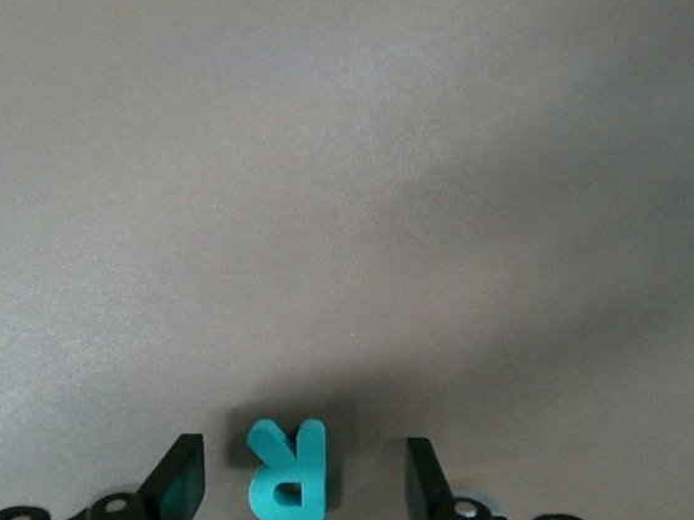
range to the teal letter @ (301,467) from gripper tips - 1.0 centimeters
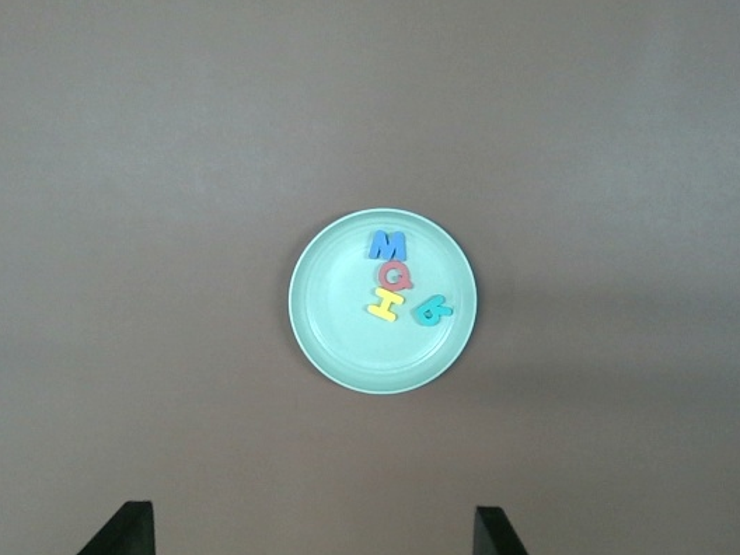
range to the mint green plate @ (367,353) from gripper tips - 44.9 centimeters
